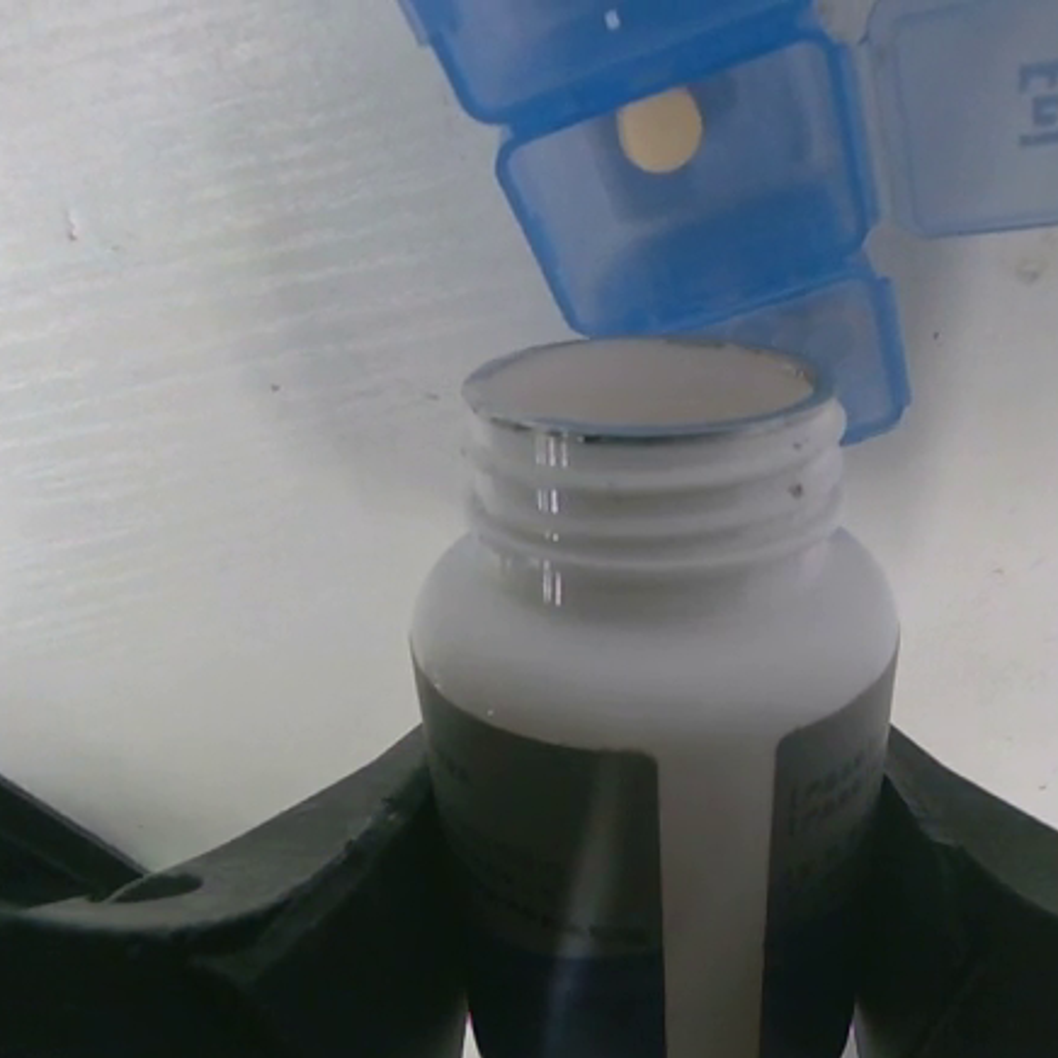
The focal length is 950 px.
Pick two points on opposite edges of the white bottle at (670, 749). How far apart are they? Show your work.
True size ~ 4.8 cm
Edge pixels: (427, 722), (880, 774)
Size in the image = sqrt((880 - 427)**2 + (774 - 722)**2) = 456 px
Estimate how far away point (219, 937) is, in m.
0.06
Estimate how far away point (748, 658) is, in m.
0.09
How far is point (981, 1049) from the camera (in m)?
0.08
